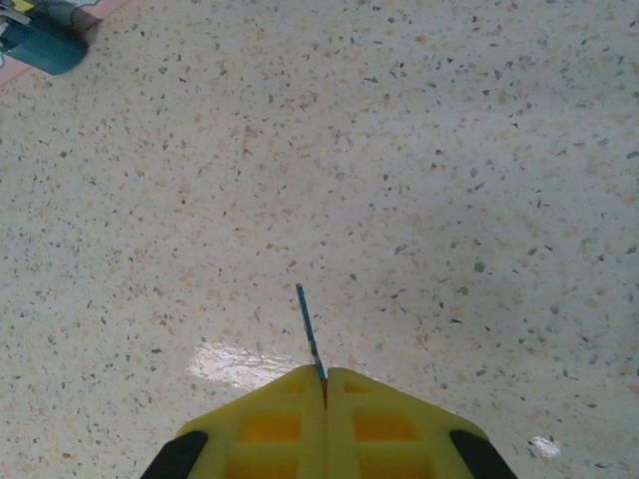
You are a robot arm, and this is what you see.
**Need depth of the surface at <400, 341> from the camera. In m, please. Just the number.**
0.150

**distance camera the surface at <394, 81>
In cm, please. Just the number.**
14.6

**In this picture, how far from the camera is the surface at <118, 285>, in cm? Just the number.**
19.0

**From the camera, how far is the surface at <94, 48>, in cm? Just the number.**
18.9

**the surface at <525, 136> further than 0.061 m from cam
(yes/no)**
Yes.

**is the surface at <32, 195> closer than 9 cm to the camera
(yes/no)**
No.

